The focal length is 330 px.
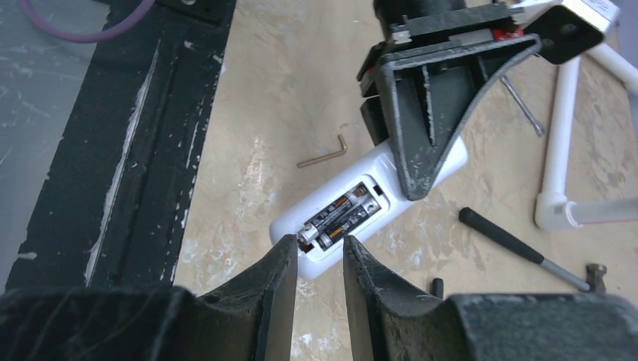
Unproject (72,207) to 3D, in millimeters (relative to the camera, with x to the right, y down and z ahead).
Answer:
(-203, 19, 260)

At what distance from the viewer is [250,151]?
323mm

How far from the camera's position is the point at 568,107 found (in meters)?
0.484

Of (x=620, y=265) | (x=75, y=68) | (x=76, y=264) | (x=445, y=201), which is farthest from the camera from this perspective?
(x=620, y=265)

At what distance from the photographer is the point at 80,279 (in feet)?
0.821

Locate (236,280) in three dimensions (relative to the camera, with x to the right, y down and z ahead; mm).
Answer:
(-24, 26, 90)

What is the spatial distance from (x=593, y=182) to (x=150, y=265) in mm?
616

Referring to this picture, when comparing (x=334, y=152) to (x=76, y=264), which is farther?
(x=334, y=152)

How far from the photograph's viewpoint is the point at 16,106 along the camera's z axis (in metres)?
0.263

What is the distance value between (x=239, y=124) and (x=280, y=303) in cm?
27.5

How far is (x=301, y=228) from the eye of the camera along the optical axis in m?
0.199

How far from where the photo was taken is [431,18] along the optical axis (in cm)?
18.7

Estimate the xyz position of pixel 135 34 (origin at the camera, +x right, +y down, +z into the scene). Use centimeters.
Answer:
(-18.3, -14.4, 31.0)

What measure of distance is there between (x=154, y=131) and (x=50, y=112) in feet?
0.261

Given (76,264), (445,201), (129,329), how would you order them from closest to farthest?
(129,329)
(76,264)
(445,201)

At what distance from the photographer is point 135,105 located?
0.970ft

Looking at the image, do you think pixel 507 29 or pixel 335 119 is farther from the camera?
pixel 335 119

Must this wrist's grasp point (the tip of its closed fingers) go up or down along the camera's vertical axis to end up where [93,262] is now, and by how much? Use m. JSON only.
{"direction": "down", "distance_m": 0.035}

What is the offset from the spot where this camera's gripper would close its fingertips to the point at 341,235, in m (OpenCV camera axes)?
(0.012, 0.005, 0.053)

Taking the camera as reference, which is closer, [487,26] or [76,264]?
[487,26]

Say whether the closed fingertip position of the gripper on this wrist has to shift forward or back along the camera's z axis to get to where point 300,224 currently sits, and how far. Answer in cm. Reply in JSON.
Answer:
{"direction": "forward", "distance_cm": 5.1}

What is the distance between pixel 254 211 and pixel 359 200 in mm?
141

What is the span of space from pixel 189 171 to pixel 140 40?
0.452 ft

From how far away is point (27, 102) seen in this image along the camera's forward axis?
267mm

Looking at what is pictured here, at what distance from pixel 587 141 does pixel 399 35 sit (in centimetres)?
51.9

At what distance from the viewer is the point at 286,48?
0.366m

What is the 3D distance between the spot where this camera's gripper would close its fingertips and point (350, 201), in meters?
0.059
